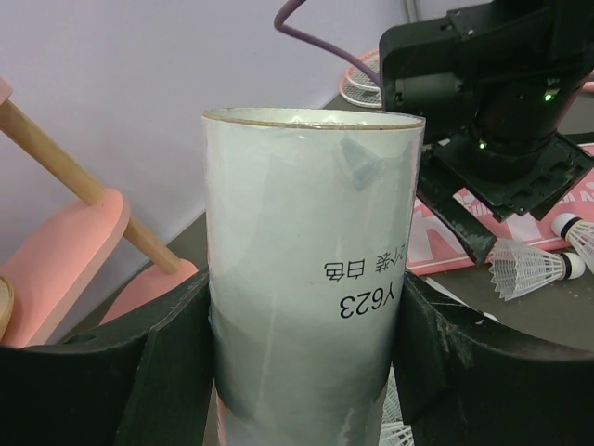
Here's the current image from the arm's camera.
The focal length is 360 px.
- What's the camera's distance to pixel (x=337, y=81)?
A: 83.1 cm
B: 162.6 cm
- A: 83.1 cm
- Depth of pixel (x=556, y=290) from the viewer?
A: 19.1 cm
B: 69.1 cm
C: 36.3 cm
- C: 36.3 cm
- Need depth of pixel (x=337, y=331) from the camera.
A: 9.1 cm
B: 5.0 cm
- A: 9.1 cm
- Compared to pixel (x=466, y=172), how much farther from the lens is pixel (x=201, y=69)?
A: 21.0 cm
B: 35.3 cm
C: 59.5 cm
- B: 35.3 cm
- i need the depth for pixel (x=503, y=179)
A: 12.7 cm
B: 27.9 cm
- B: 27.9 cm
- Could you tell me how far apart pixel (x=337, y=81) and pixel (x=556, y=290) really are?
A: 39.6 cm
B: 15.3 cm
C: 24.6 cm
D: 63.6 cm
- D: 63.6 cm
